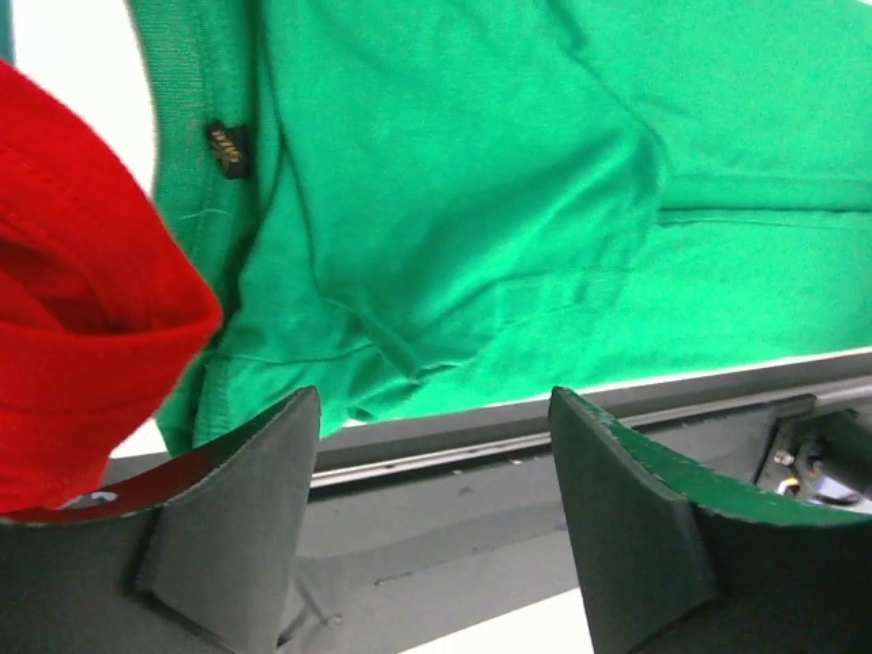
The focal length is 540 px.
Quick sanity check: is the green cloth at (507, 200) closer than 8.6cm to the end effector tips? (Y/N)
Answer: N.
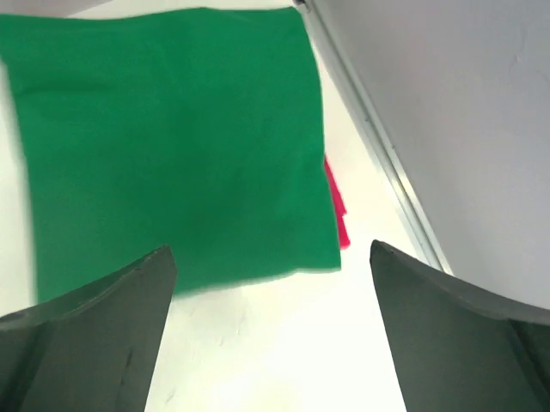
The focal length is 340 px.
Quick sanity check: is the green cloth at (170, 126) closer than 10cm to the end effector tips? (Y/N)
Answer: N.
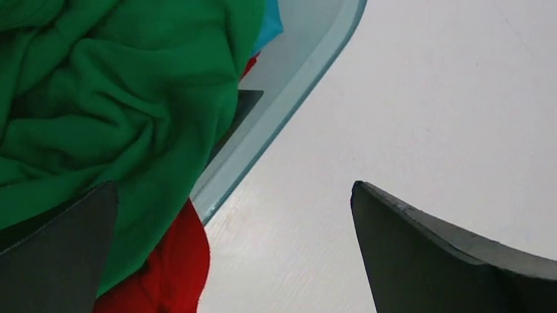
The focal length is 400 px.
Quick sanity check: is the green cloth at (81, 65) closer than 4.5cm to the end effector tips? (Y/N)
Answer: N.
